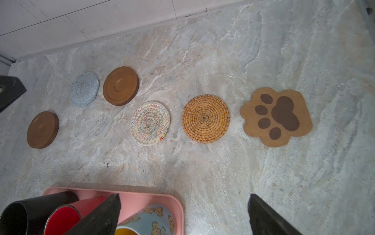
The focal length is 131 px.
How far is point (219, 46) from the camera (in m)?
0.338
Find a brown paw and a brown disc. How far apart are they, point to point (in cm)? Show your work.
Brown paw: at (276, 117), depth ~ 26.5 cm
Brown disc: at (43, 129), depth ~ 40.5 cm
Gap in the image plane ~ 61.8 cm
Depth gap = 40.5 - 26.5 = 14.0 cm
Straight-line distance = sqrt(gap in the image plane**2 + depth gap**2) = sqrt(61.8**2 + 14.0**2) = 63.4 cm
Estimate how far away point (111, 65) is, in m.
0.411
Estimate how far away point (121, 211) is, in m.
0.297
